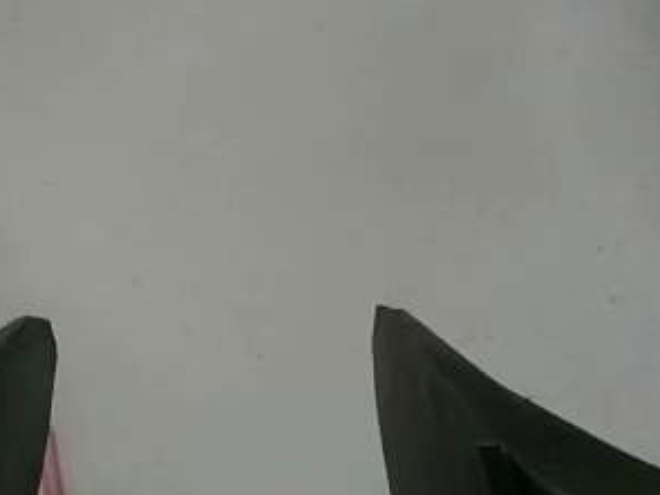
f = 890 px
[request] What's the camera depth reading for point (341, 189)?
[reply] 36.4 centimeters
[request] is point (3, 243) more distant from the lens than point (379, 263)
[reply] Yes
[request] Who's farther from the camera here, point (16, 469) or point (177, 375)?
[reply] Point (177, 375)
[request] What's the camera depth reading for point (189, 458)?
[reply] 39.3 centimeters
